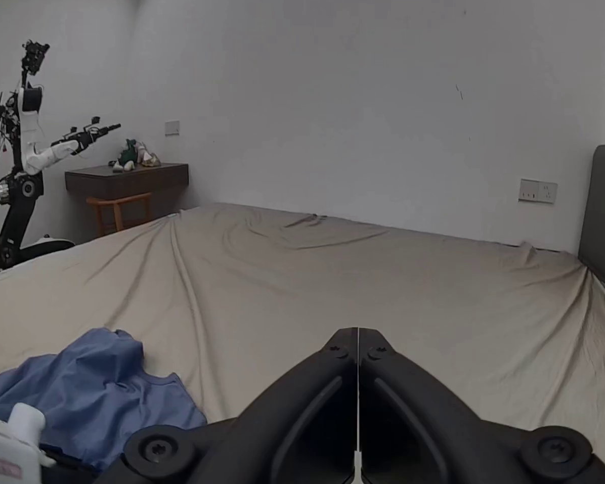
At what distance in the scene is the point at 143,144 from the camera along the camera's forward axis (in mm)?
2052

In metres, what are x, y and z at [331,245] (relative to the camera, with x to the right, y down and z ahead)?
(0.110, 0.012, 1.093)

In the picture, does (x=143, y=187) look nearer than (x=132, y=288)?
No

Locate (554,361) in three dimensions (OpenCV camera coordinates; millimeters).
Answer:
(486, 262, 393)

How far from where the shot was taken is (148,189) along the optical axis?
5.292 feet

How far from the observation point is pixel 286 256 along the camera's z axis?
990 millimetres

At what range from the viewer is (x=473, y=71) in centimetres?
91.3

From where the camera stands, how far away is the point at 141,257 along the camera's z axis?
3.082 ft

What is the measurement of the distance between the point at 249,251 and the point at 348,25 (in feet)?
3.698

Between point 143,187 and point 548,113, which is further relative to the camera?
point 143,187

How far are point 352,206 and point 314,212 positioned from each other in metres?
0.211

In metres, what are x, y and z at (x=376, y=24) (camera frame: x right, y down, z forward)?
(0.298, -1.002, 1.039)

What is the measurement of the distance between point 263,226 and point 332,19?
1.065 meters

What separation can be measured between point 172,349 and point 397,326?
18.75 inches

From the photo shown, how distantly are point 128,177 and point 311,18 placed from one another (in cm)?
131.3

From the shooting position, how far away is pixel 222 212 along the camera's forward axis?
154.4 centimetres

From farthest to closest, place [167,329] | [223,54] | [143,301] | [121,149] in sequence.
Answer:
[121,149]
[223,54]
[143,301]
[167,329]

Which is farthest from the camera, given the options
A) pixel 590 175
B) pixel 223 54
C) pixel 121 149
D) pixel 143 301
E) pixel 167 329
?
pixel 121 149

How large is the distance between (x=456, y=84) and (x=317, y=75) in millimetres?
662

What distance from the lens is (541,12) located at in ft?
2.136

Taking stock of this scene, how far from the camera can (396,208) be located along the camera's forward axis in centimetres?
126.8

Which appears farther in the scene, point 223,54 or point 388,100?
point 223,54

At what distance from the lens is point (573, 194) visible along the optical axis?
84.3 centimetres
